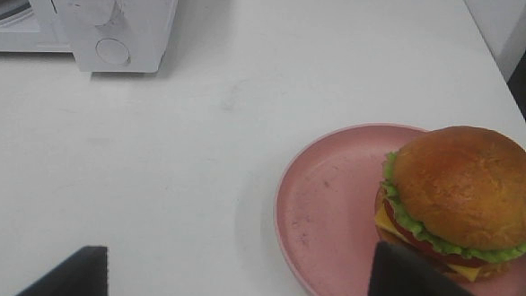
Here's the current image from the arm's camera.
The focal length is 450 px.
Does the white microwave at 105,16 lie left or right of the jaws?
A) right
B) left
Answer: B
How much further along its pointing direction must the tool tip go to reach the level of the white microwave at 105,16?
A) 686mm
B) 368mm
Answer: B
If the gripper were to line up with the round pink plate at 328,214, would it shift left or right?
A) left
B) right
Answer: B
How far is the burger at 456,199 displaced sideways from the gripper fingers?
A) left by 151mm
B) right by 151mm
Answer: B
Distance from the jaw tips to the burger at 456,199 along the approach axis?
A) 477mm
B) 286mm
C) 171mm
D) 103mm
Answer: C
